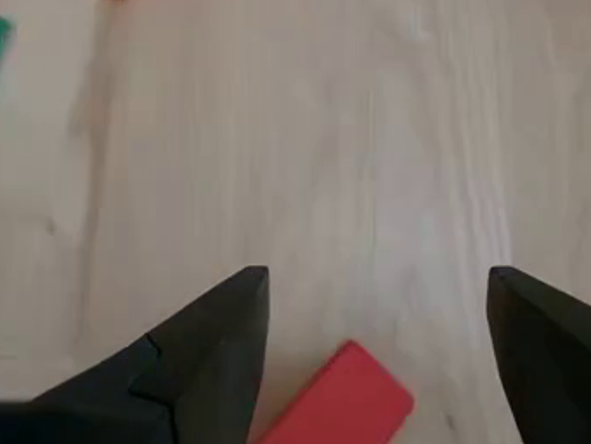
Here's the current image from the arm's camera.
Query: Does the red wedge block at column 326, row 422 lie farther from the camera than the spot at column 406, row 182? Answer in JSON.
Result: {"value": false}
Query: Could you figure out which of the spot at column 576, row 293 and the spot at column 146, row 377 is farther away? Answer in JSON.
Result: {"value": "spot at column 576, row 293"}
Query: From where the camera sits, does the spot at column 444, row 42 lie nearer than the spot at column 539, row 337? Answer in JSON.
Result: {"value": false}
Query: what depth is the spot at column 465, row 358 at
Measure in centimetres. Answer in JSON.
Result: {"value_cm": 17.8}
